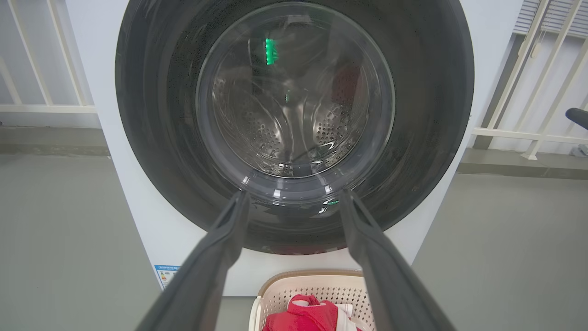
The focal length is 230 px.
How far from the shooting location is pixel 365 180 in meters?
0.388

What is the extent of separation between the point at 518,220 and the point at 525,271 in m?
0.336

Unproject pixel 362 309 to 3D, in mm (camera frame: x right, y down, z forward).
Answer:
(153, 336, 496)

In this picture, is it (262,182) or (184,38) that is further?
(262,182)

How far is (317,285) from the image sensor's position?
492 millimetres

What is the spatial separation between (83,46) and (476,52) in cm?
54.4

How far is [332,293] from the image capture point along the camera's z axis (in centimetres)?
50.3

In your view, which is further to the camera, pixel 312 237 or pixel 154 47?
pixel 312 237

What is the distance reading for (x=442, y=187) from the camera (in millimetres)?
413

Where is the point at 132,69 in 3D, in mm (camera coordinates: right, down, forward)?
(-203, -113, 277)

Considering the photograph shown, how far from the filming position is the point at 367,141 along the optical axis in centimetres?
38.3

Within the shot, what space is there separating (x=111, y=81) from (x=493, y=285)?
102.0cm

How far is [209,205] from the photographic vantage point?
38.5 centimetres

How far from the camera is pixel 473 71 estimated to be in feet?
0.908

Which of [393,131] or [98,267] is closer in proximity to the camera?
[393,131]

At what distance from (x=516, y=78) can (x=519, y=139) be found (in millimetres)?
391

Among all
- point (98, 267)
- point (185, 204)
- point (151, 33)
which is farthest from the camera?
point (98, 267)

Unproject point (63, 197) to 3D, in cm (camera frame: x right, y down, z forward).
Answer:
(-91.4, 15.2, 85.2)

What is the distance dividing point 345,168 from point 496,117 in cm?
130.0

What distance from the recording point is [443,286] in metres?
0.621

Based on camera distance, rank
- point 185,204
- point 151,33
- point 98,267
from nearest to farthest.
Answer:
point 151,33 < point 185,204 < point 98,267

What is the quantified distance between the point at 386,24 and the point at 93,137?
140.1cm

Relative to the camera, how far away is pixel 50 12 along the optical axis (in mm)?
810
